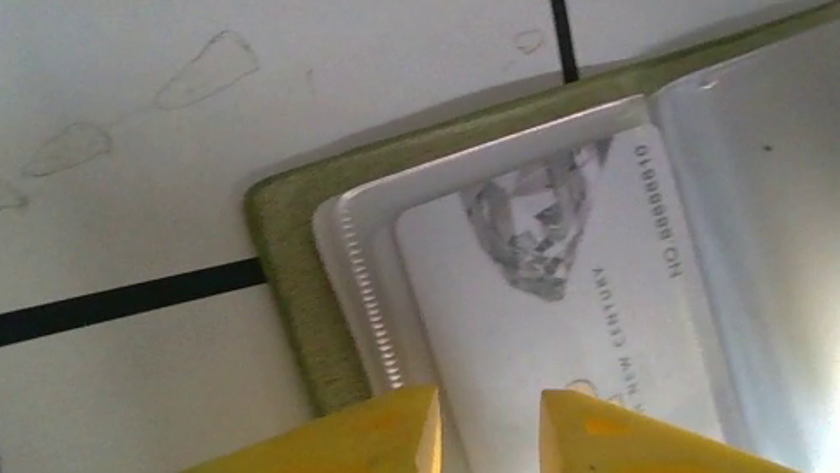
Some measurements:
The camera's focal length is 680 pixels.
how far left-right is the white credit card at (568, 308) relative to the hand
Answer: Right by 1.4cm.
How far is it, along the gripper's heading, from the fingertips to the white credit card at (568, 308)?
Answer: 2.4cm.
